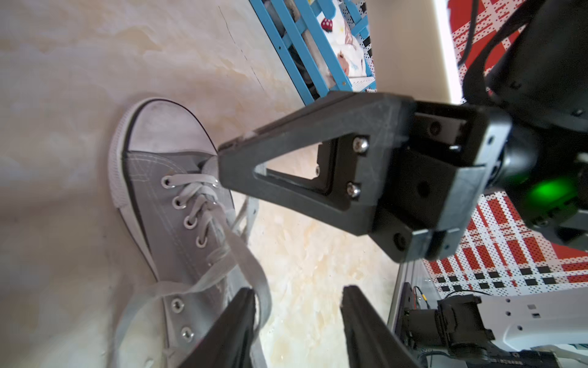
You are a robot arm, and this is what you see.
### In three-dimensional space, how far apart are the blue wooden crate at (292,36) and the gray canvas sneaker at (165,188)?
roughly 390mm

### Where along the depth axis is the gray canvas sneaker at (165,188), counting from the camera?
roughly 150mm

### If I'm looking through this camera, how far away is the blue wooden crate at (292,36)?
roughly 412mm

